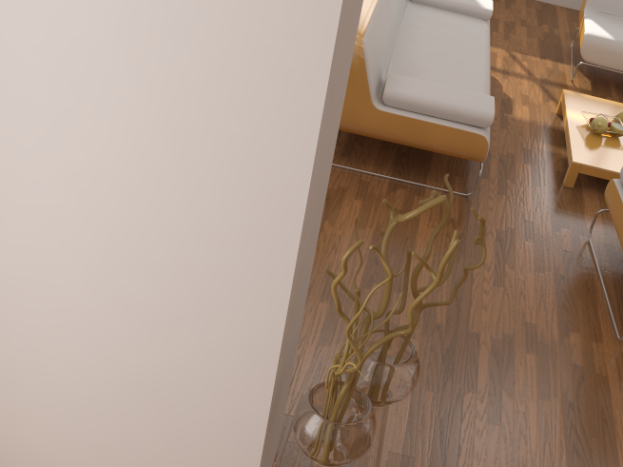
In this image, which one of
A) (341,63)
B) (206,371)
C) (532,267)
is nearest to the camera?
(341,63)

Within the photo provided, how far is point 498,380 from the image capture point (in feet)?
9.74

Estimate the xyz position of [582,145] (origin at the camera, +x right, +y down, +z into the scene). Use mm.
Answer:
(1445, -472, 4401)

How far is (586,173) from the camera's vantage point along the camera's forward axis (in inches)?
167

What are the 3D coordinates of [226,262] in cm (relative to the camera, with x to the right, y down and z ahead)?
(-18, 6, 180)

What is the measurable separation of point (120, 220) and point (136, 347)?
342 millimetres

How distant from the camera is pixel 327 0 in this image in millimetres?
1462

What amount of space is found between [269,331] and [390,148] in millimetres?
2602

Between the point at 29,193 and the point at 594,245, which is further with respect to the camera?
the point at 594,245

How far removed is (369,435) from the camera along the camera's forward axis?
1.98 m

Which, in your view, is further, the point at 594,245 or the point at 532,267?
the point at 594,245

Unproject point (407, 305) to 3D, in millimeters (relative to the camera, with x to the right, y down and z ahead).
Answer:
(373, 280, 3256)

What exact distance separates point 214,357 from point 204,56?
719mm

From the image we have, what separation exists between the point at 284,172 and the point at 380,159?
8.58 feet

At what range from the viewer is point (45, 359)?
2063 millimetres

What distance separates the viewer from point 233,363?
1949 mm

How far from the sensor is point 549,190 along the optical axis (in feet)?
13.9

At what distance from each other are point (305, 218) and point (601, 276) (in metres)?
2.28

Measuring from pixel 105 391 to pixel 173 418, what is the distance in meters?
0.18

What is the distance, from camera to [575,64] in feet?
19.4

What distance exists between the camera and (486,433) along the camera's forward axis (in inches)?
108

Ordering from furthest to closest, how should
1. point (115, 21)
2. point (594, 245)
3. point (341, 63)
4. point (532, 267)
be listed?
point (594, 245), point (532, 267), point (341, 63), point (115, 21)

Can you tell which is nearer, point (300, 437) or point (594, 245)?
point (300, 437)
